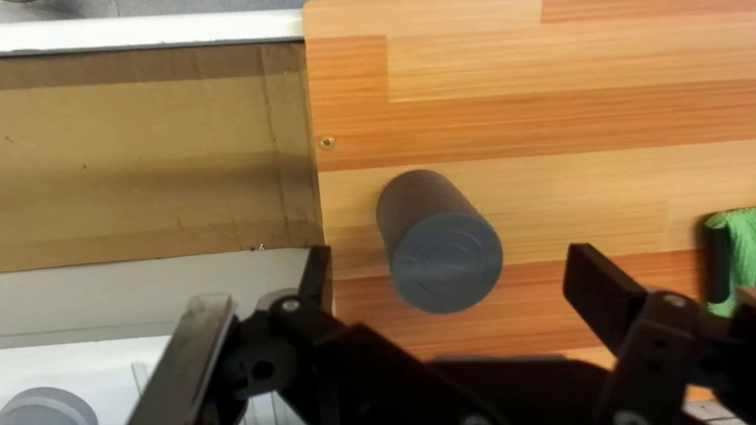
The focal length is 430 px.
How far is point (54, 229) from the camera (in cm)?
30.9
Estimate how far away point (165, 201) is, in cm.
31.0
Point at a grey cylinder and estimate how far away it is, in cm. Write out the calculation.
Pixel: (442, 244)
Opposite edges: (387, 253), (491, 226)
Apparent size = sqrt((491 - 387)^2 + (253 - 226)^2) = 107 px
Physical size: about 3.9 cm
Distance from the camera = focal length * physical size / apparent size = 430 * 3.9 / 107 = 15.7 cm
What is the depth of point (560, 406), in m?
0.083
